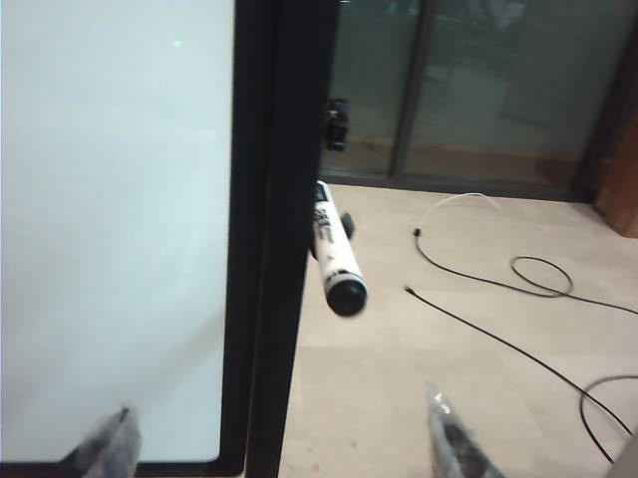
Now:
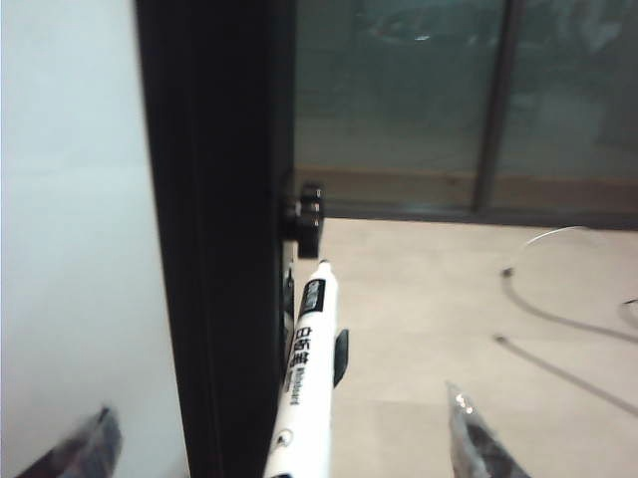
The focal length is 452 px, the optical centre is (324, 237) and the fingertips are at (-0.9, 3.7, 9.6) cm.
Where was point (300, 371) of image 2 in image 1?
[328, 229]
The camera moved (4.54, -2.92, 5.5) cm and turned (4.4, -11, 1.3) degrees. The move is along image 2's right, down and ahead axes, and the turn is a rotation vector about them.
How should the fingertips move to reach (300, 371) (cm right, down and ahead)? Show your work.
Match in image 1: (328, 229)
Lens distortion: small
Without the rotation = (328, 229) rotated by (-4.4, 11, -1.3) degrees = (416, 263)
Disparity in x = 416 - 300 = 116 px
Pixels from centre = 416 - 324 = 92 px
Depth = (focal length · move right - pixels from centre · move ahead) / disparity = (452 · 4.54 - 92 · 5.5) / 116 = (2052.08 - 506) / 116 = 1546.08 / 116 = 13.3 cm
Right of the camera = (x - centre x) · depth / focal length = (300 - 324) · 13.3 / 452 = -0.7 cm
Down from the camera = (y - centre y) · depth / focal length = (371 - 237) · 13.3 / 452 = 3.9 cm
Offset = (right, down, depth) - fingertips = (-0.7, 3.9, 13.3) - (-0.9, 3.7, 9.6) = (0.2, 0.2, 3.7) cm
Between the fingers? no
